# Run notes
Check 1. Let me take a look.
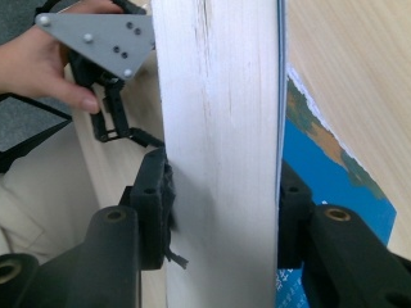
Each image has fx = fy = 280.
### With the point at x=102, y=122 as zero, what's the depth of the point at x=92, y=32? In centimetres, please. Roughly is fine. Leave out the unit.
-6

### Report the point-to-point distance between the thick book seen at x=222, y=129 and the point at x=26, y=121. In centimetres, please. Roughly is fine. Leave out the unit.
130

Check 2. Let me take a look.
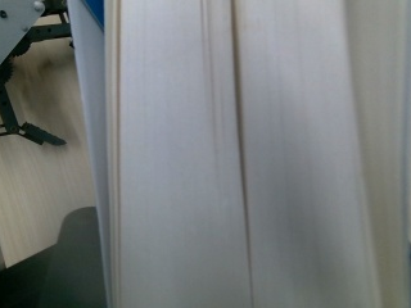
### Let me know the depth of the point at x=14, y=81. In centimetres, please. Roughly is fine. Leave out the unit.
30

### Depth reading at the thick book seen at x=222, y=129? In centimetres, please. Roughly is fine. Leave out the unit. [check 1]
8

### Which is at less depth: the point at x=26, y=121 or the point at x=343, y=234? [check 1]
point at x=343, y=234

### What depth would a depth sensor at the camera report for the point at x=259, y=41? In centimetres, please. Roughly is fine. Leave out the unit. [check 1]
7

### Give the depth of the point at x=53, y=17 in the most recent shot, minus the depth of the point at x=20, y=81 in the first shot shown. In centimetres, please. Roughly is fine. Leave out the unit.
6

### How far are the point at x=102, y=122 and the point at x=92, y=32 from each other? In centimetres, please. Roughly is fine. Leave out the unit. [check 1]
9

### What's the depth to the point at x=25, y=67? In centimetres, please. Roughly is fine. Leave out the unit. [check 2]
30

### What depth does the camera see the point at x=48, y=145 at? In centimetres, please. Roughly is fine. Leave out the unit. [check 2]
29

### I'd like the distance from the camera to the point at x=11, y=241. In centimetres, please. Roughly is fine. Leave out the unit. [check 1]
35

